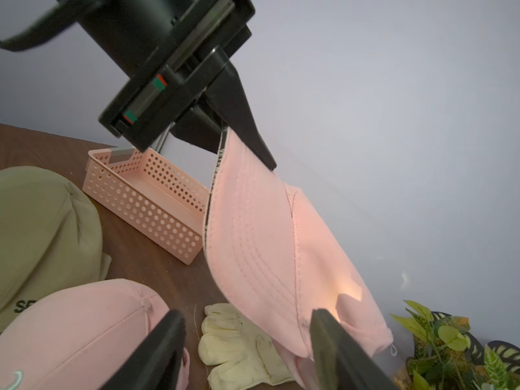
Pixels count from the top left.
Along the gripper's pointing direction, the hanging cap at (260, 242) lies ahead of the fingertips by 5.0 cm.
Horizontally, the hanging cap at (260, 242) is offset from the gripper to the right.
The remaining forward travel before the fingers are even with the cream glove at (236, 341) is 18.1 cm.
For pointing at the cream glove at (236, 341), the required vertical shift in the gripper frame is down.
